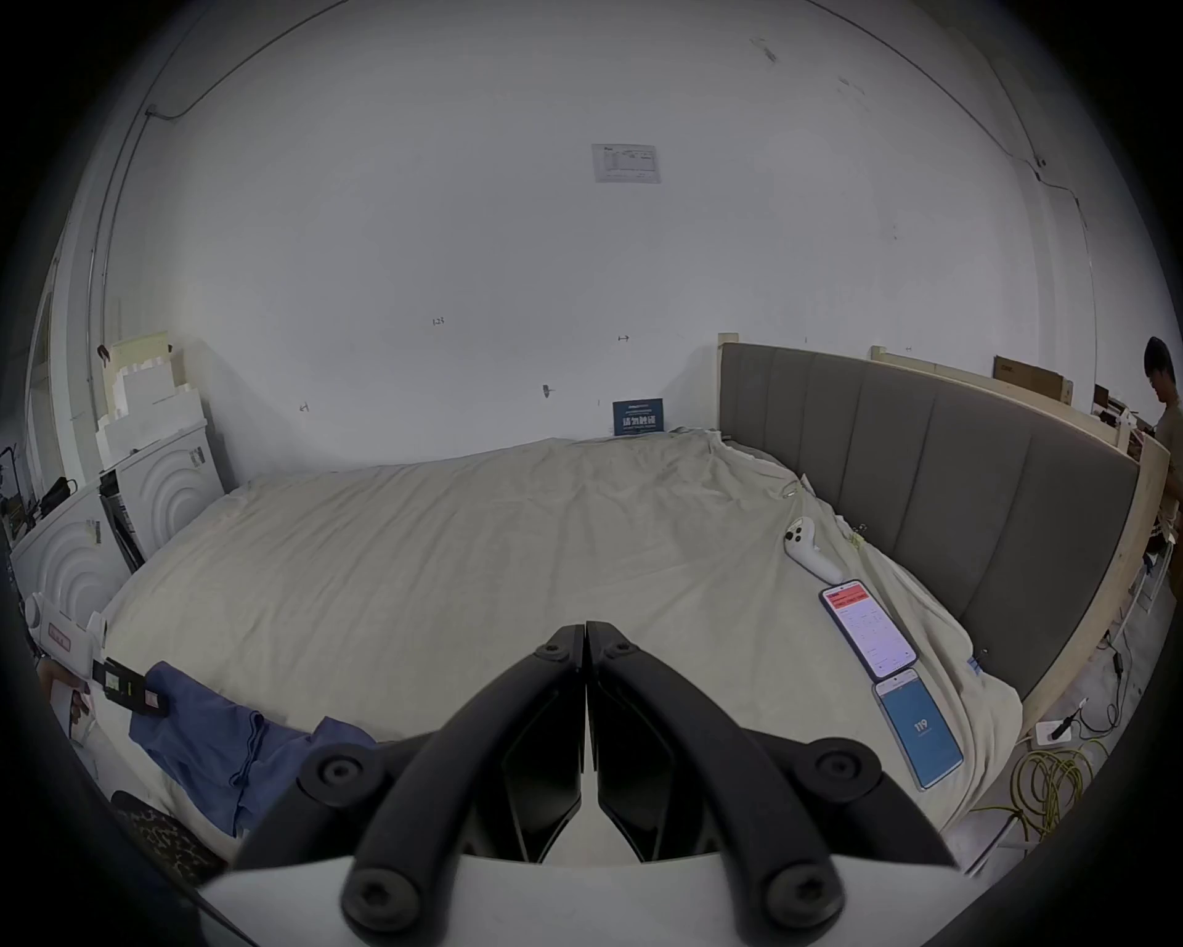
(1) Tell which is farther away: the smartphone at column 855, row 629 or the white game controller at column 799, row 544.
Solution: white game controller
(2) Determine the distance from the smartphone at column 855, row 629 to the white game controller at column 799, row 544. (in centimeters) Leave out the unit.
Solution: 16.6
